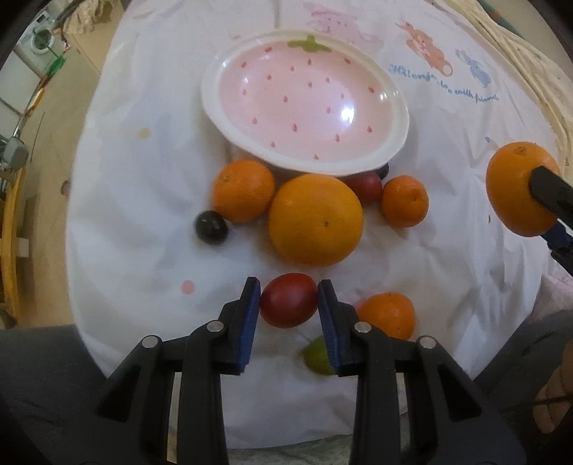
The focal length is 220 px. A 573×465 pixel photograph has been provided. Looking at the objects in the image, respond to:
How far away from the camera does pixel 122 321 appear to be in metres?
0.114

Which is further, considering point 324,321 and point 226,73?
point 226,73

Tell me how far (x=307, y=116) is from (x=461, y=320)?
24.0 cm

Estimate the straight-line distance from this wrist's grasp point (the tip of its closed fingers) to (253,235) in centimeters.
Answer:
4.6

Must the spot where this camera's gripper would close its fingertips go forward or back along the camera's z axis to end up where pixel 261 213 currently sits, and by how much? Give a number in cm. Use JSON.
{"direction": "forward", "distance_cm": 2.5}

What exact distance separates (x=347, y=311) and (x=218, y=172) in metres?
0.133

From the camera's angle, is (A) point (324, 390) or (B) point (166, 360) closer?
(B) point (166, 360)

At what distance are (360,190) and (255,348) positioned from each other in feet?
0.453

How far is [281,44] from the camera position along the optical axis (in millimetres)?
184

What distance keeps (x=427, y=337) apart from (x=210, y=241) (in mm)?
136

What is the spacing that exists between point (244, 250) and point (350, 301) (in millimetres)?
86

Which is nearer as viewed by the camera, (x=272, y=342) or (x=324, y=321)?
(x=324, y=321)

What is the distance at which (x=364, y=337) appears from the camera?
70 millimetres

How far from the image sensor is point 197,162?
0.513 ft

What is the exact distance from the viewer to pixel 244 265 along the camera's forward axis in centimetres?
15.0

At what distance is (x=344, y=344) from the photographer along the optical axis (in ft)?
0.231

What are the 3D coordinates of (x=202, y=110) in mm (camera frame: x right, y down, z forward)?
(-74, -104, 161)

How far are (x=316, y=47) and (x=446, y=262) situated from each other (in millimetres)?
267

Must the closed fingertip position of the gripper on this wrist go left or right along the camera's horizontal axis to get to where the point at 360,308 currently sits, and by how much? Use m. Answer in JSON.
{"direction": "right", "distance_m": 0.049}

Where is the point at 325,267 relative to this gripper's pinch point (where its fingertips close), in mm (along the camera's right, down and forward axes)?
(27, -8, 28)

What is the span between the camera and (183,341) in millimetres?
69

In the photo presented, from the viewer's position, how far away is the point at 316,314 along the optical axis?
0.476 ft

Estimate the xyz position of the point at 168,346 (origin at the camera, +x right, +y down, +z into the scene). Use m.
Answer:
(-0.045, 0.044, 0.066)

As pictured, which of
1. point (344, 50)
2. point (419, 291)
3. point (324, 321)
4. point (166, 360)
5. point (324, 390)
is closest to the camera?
point (166, 360)

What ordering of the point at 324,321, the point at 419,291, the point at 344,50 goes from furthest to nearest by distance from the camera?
the point at 344,50 > the point at 419,291 > the point at 324,321

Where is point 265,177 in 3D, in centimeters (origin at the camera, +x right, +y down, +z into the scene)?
(-1.5, -3.3, 13.9)

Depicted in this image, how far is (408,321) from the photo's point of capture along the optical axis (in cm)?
12.5
